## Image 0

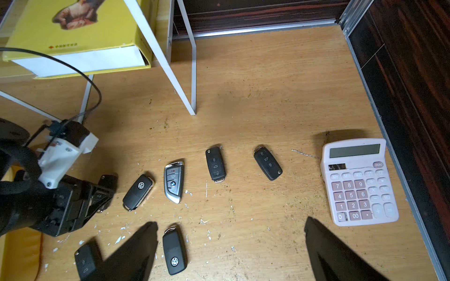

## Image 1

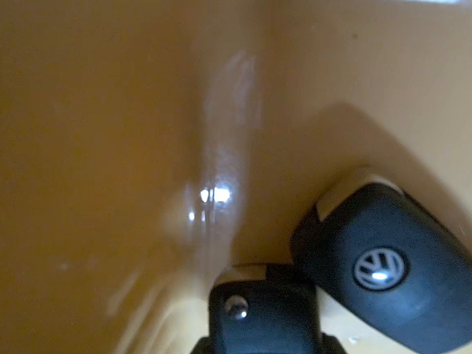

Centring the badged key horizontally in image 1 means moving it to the left.
